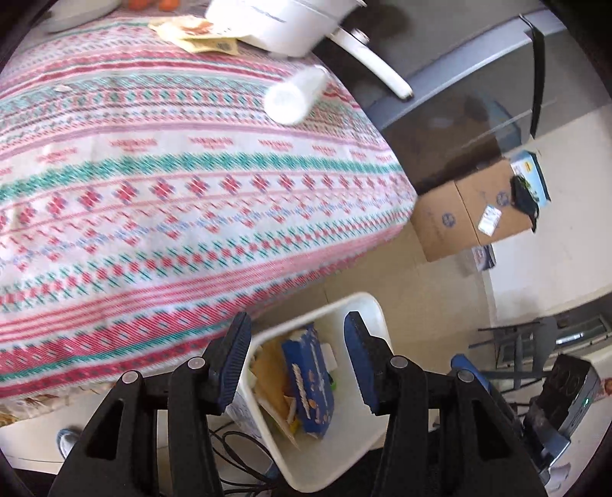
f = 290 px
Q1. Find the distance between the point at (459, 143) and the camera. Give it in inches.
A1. Depth: 25.5 inches.

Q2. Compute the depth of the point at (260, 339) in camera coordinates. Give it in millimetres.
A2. It's 217 millimetres away.

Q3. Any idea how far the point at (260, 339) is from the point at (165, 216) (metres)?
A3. They're about 0.140 metres apart.

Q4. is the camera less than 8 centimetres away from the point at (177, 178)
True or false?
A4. False.

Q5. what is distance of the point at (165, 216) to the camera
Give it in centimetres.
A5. About 14.9 centimetres from the camera.

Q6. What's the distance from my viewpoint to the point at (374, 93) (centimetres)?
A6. The depth is 46.3 centimetres.

